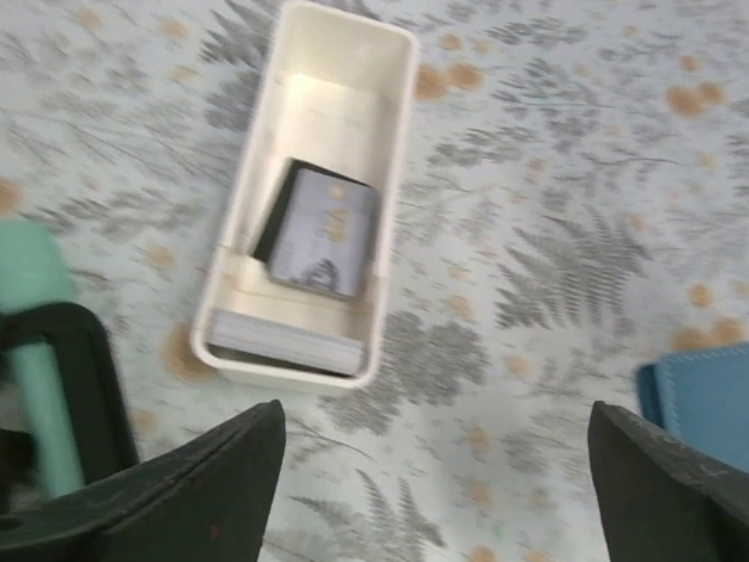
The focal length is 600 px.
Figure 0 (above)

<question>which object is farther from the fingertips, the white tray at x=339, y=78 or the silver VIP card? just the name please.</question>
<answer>the white tray</answer>
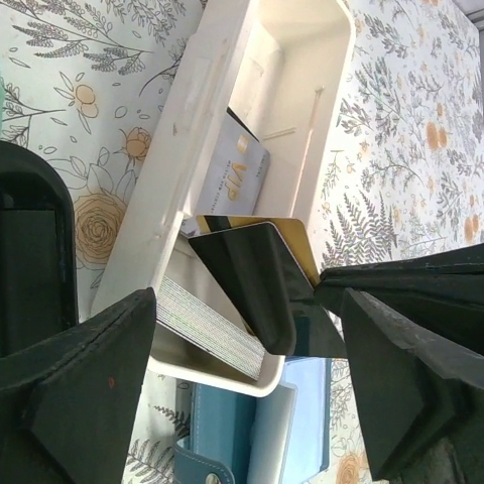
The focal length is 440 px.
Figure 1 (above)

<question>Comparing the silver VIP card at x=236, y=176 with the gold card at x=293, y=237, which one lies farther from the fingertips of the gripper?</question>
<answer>the silver VIP card</answer>
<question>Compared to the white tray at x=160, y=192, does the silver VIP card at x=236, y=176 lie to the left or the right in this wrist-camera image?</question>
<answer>right</answer>
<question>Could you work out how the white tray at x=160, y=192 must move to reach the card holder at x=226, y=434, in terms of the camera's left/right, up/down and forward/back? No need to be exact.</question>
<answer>right by 3 centimetres; down by 15 centimetres; forward by 6 centimetres</answer>
